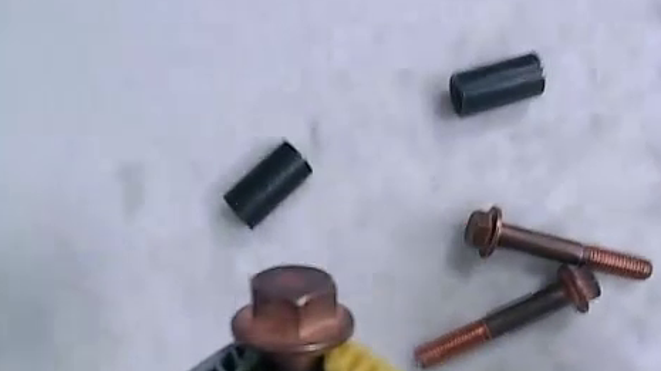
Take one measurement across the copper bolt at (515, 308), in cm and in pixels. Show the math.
Physical size ≈ 6.4 cm
Endpoints: (435, 338), (596, 280)
Size in pixels = √((596 − 435)² + (338 − 280)²) = 171 px
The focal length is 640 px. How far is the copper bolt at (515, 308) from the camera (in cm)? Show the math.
Distance = focal length × physical size ÷ size in pixels = 640 × 6.4 ÷ 171 = 24.0 cm
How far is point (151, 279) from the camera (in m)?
0.259
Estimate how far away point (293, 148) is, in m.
0.247
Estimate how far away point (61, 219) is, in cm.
26.1
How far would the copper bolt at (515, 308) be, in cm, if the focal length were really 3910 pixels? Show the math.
Distance = focal length × physical size ÷ size in pixels = 3910 × 6.4 ÷ 171 = 146.3 cm
